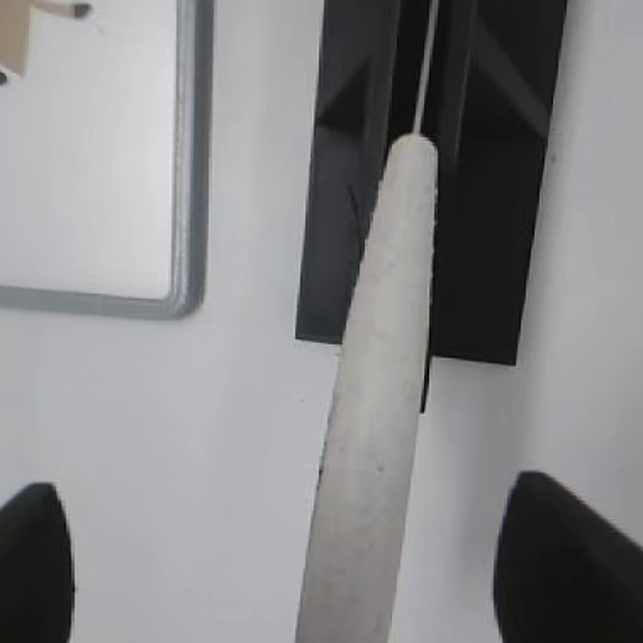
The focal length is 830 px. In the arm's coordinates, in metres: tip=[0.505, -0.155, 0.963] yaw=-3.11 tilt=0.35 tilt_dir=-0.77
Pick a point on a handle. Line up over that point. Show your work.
Handle: at (369, 472)
Spot straight below the gripper: (339, 456)
Offset right in the picture ~ 0.006 m
Offset up in the picture ~ -0.002 m
Picture right, in the arm's axes = (cos(yaw), sin(yaw)) = (cos(-3.11), sin(-3.11)) = (-1.000, -0.032)
Picture up, in the arm's axes = (-sin(yaw), cos(yaw)) = (0.032, -1.000)
Move = offset right * picture right + offset up * picture up = 0.006 * (-1.000, -0.032) + (-0.002) * (0.032, -1.000) = (-0.006, 0.002) m
Goal = tip + move = (0.505, -0.155) + (-0.006, 0.002) = (0.499, -0.153) m
Distance to move = sqrt((-0.006)**2 + 0.002**2) = 0.006 m
Lined up before the move (within 0.02 m)? 0.006 < 0.02, so yes
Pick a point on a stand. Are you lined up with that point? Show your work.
Stand: at (496, 199)
Spot straight below the gripper: (339, 456)
Offset right in the picture ~ 0.031 m
Offset up in the picture ~ 0.054 m
Picture right, in the arm's axes = (cos(yaw), sin(yaw)) = (cos(-3.11), sin(-3.11)) = (-1.000, -0.032)
Picture up, in the arm's axes = (-sin(yaw), cos(yaw)) = (0.032, -1.000)
Move = offset right * picture right + offset up * picture up = 0.031 * (-1.000, -0.032) + 0.054 * (0.032, -1.000) = (-0.029, -0.055) m
Goal = tip + move = (0.505, -0.155) + (-0.029, -0.055) = (0.476, -0.210) m
Distance to move = sqrt((-0.029)**2 + (-0.055)**2) = 0.062 m
Lined up (within 0.02 m)? 0.062 >= 0.02, so no
